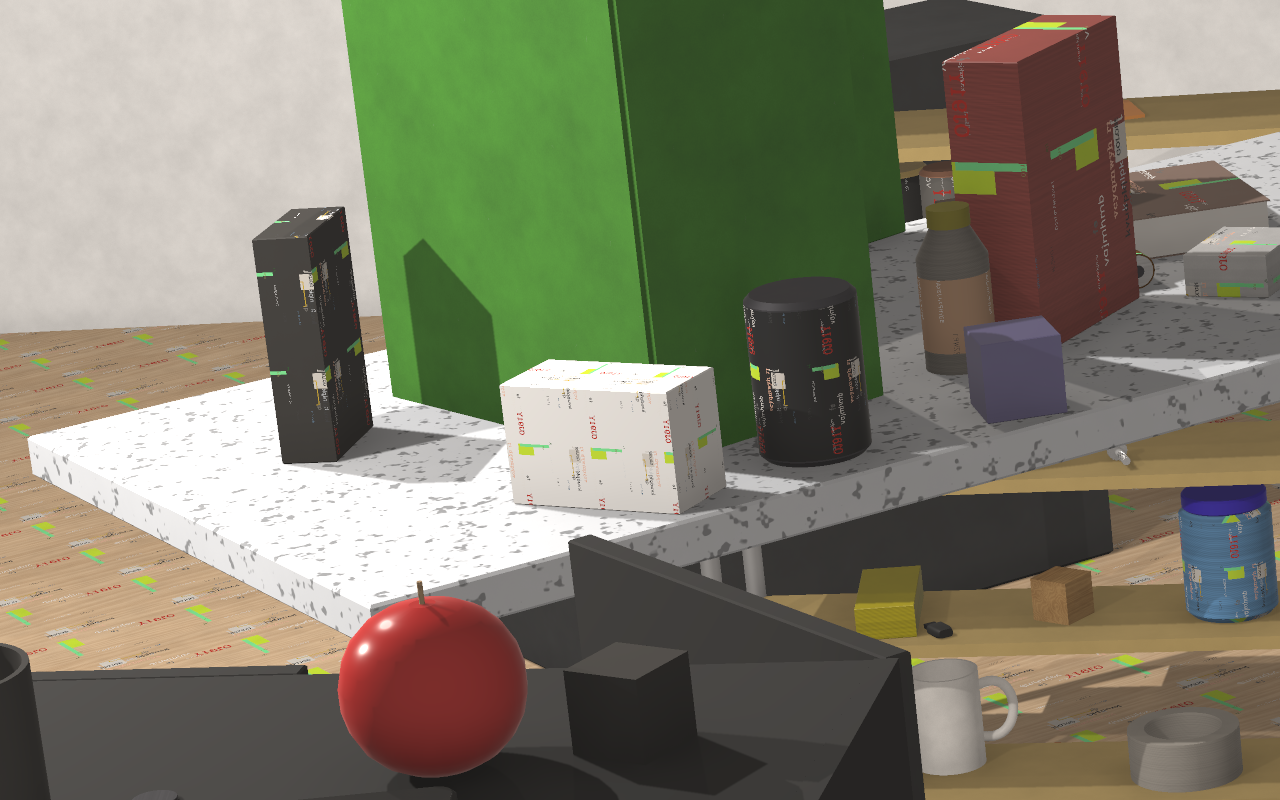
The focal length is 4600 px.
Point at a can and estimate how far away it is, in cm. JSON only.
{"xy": [807, 371], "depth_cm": 295.2}
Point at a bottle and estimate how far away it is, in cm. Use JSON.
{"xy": [951, 286], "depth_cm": 313.2}
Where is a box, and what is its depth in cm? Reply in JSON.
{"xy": [1235, 263], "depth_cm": 325.8}
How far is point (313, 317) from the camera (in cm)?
308.5
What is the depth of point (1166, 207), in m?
3.414
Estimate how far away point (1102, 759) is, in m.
4.539
